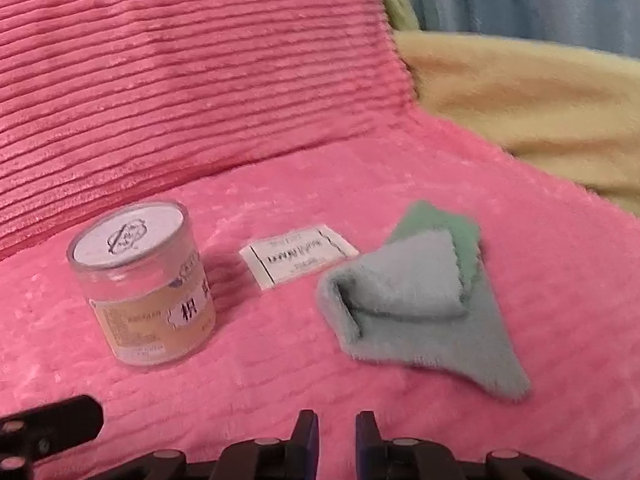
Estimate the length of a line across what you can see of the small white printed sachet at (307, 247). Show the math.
Actual size: about 8.0 cm
Edges: (249, 270), (341, 235)
Size in pixels = sqrt((341 - 249)^2 + (270 - 235)^2) = 98 px
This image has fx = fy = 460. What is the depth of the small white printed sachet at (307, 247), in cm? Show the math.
Depth = focal length * actual size / size in pixels = 460 * 8.0 / 98 = 37.6 cm
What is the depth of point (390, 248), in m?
0.279
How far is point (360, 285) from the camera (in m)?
0.253
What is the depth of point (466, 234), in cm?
29.2
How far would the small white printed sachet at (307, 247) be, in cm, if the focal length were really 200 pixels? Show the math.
Depth = focal length * actual size / size in pixels = 200 * 8.0 / 98 = 16.3 cm
